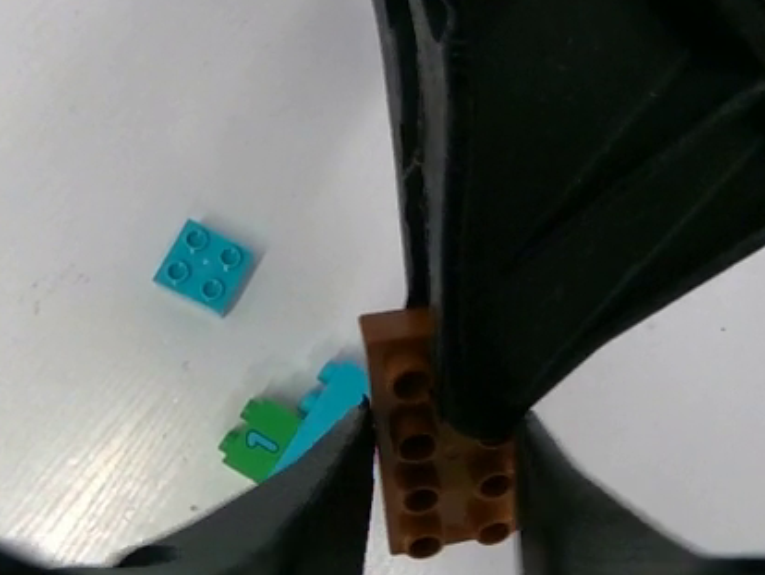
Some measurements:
1. If the image were displayed upside down on a monitor, which of the single teal lego at <202, 267> or the brown lego at <438, 479> would a viewer see further up the screen?
the brown lego
2. Would a gripper moving from the single teal lego at <202, 267> to the brown lego at <438, 479> need to go leftward in the frame?
no
3. If the two were slid sideways, each keeping its distance from the camera, until they overlapped in the picture, which of the single teal lego at <202, 267> or the brown lego at <438, 479> would be partly hidden?
the single teal lego
4. Reading the image from its right edge, does the single teal lego at <202, 267> come later than the brown lego at <438, 479>?
yes
5. Would the brown lego at <438, 479> take up less of the picture if it were relocated to the single teal lego at <202, 267>'s position?
yes
6. Treating the image as a 2D array with row 0 at the bottom, is the single teal lego at <202, 267> in a lower-numbered row than the brown lego at <438, 479>?
no
